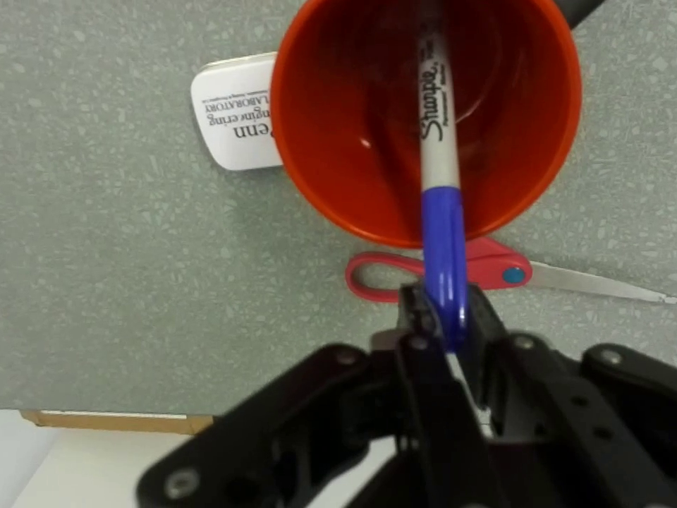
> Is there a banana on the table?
No, there is no banana in view.
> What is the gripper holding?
The gripper is holding a Sharpie marker by its blue end.
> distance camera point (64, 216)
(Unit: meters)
around 0.300 meters
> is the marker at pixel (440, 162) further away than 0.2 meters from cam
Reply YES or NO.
NO
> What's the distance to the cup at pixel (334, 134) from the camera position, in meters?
around 0.195 meters
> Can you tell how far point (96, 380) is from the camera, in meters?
around 0.380 meters
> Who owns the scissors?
The photo can't show who owns the scissors.
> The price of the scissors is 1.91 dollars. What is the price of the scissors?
The scissors cost 1.91 dollars.
